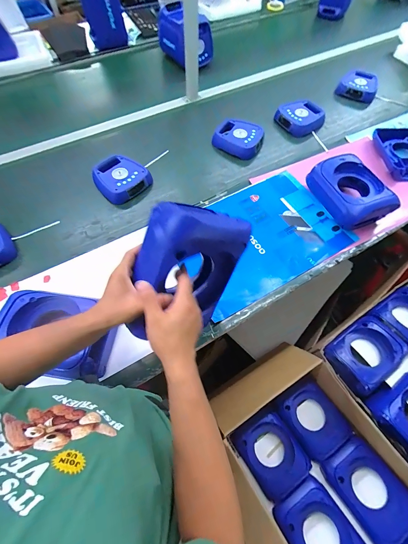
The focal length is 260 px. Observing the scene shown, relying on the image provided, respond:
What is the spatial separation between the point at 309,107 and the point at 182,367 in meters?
1.094

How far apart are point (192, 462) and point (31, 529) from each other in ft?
0.600

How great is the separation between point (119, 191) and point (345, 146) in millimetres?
786

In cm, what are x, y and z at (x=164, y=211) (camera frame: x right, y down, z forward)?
(-5.3, -8.0, 35.1)

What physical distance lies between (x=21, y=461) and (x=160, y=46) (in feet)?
4.906

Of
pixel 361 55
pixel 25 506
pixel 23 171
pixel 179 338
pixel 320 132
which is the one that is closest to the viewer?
pixel 25 506

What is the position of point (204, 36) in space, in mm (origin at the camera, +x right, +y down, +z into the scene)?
(3, -886, 988)

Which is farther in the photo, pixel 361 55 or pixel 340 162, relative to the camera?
pixel 361 55

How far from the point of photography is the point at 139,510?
231 millimetres

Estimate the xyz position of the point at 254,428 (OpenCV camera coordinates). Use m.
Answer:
(0.161, 0.500, 0.838)

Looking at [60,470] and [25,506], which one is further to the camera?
[60,470]

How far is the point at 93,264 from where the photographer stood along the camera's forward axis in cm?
70.5

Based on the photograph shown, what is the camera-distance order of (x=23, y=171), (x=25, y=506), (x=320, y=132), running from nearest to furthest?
(x=25, y=506)
(x=23, y=171)
(x=320, y=132)

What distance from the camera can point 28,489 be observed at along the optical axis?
18.4 centimetres

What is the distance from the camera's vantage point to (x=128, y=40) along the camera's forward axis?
1.127m

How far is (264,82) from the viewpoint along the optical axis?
1094 millimetres

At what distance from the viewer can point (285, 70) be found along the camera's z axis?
1.105 meters

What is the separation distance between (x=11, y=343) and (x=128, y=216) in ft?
1.714

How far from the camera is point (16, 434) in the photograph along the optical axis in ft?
0.770

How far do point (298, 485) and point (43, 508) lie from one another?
832 mm

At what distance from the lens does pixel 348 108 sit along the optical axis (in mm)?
1051

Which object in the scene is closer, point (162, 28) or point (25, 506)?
point (25, 506)

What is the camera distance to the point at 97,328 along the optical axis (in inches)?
14.74
